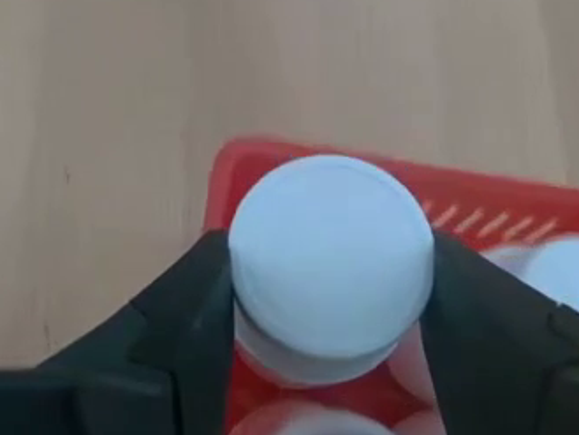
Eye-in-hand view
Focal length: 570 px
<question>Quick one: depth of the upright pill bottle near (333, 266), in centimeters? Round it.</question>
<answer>Roughly 9 cm.</answer>
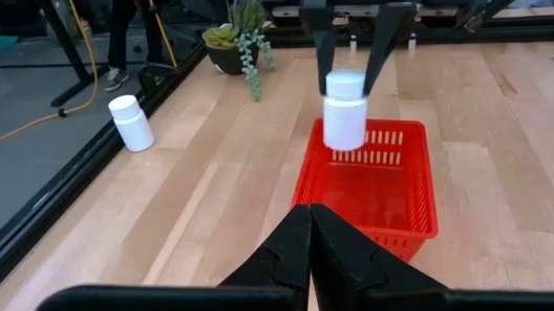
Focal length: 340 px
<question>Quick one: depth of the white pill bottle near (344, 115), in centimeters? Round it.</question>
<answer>Roughly 32 cm.</answer>
